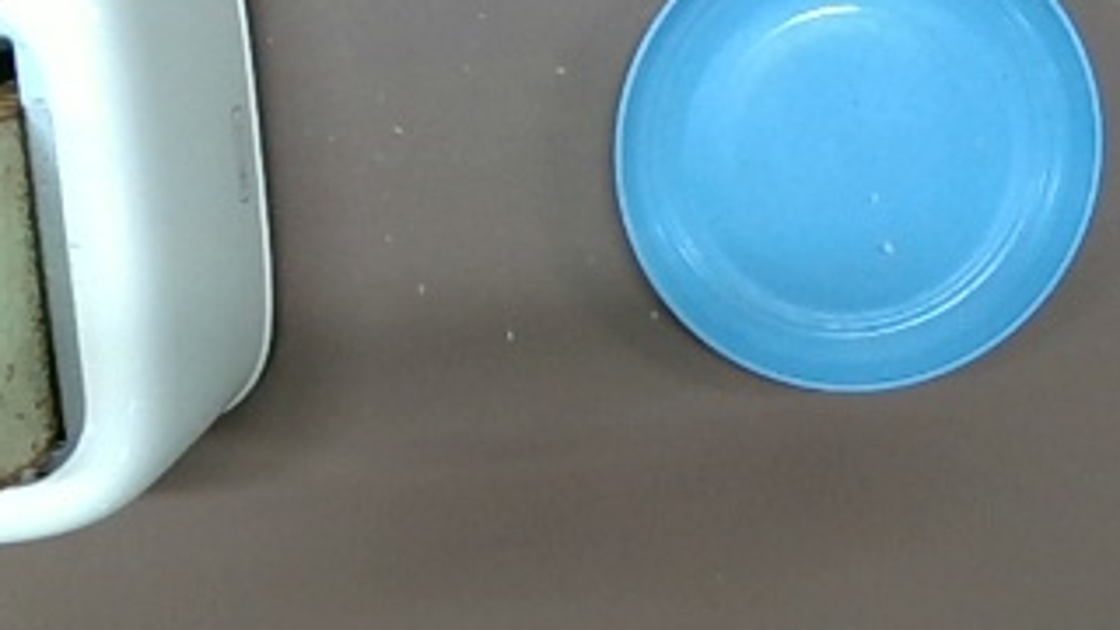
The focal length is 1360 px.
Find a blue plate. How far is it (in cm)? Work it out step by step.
Position in the image: (855, 159)
Edge pixels: (617, 148), (1100, 148)
Size in the image = 1100 - 617 = 483 px
Actual size ≈ 19.7 cm
Depth = focal length × actual size / size in the image = 1360 × 19.7 / 483 = 55.5 cm
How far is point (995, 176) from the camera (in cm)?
56.5
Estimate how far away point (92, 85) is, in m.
0.411
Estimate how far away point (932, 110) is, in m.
0.562
